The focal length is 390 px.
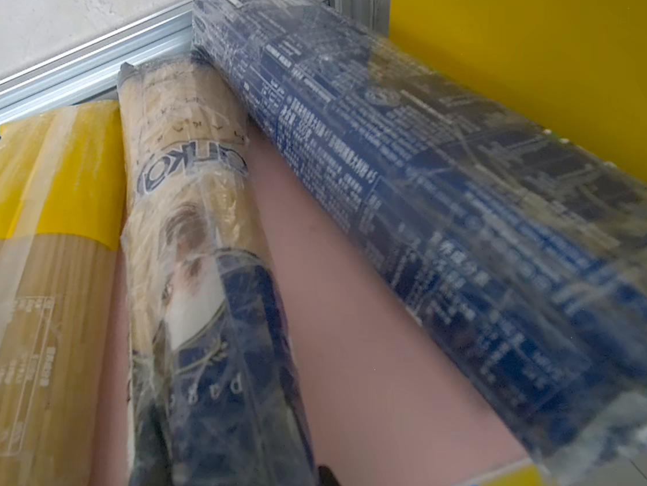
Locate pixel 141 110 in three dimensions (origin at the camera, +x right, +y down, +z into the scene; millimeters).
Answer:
(-91, -62, 180)

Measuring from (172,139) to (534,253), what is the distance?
0.129 meters

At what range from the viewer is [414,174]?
11.6cm

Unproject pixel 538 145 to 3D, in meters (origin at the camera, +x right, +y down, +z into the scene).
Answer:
(0.057, -0.024, 0.123)

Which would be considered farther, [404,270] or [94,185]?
[94,185]

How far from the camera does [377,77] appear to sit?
14.9cm

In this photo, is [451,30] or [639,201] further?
[451,30]

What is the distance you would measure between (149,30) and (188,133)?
0.685 ft

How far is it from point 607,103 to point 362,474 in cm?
12.9

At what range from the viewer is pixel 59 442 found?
10.2cm

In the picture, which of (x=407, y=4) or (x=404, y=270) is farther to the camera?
(x=407, y=4)

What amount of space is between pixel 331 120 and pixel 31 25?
0.289 meters

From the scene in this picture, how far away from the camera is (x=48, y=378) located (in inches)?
4.37

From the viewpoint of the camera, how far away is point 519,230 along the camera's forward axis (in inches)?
3.93

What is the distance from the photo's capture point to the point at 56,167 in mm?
179

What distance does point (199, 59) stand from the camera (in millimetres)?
219

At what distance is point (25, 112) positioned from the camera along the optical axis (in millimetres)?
279

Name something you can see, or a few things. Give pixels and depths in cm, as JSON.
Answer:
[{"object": "yellow-ended bag", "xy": [47, 226], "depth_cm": 15.1}, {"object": "dark blue box", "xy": [461, 226], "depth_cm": 10.5}, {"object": "blue-ended spaghetti bag", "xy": [191, 249], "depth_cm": 10.8}]
